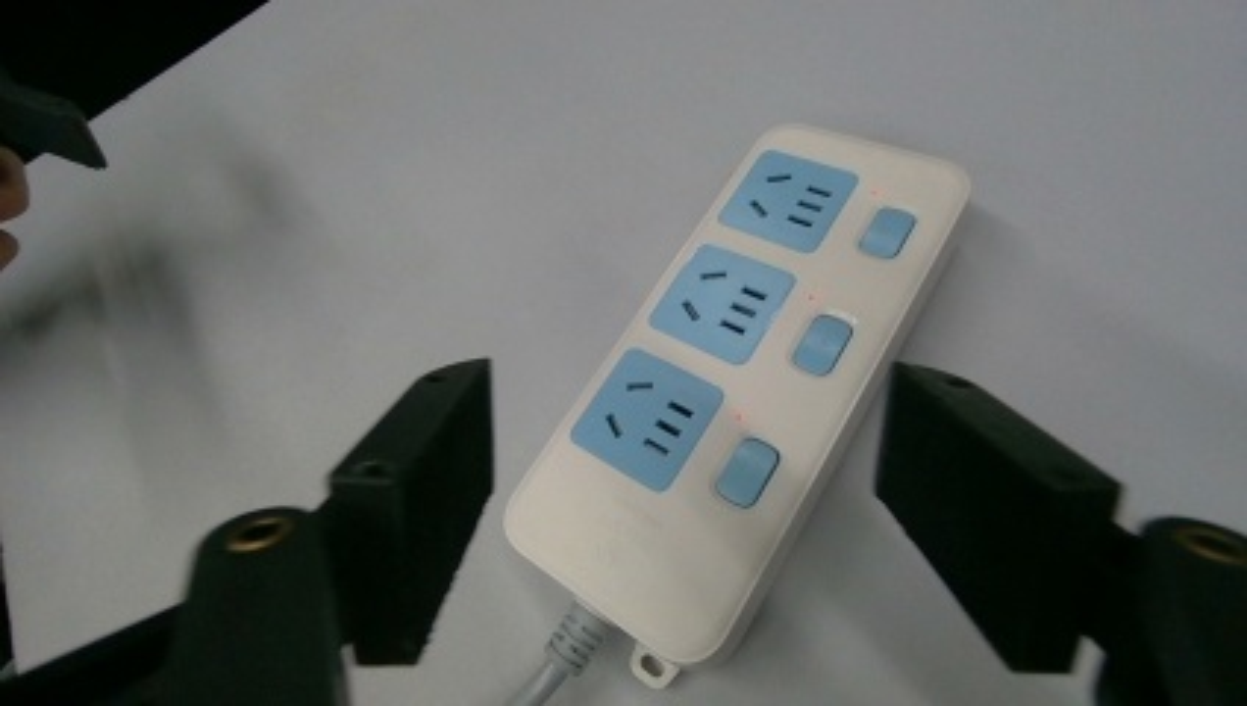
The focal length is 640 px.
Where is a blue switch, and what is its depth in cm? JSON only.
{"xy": [822, 342], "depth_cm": 17.7}
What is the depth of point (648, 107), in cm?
28.3
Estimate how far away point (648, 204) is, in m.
0.257
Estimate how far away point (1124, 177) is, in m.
0.205
